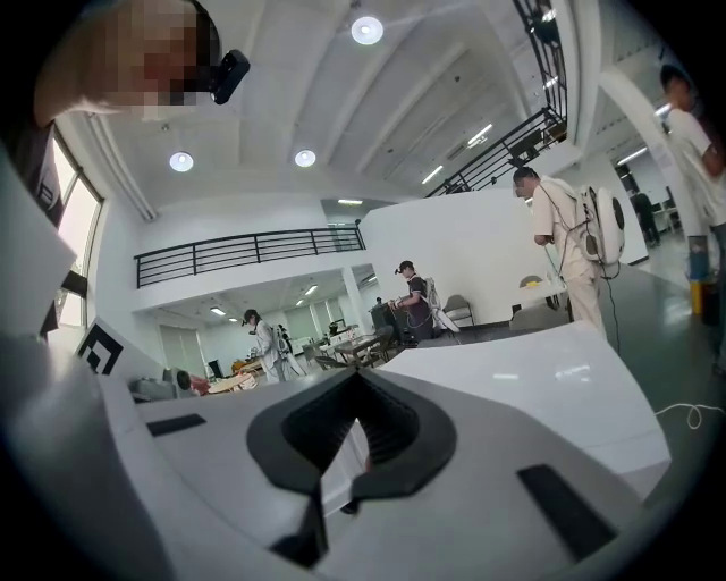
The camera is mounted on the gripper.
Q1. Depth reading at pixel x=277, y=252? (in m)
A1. 3.83

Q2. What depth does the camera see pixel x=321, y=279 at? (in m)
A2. 4.66

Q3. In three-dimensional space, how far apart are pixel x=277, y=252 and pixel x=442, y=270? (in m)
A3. 3.68

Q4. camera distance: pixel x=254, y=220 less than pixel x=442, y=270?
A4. no

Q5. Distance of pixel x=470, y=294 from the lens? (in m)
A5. 2.69

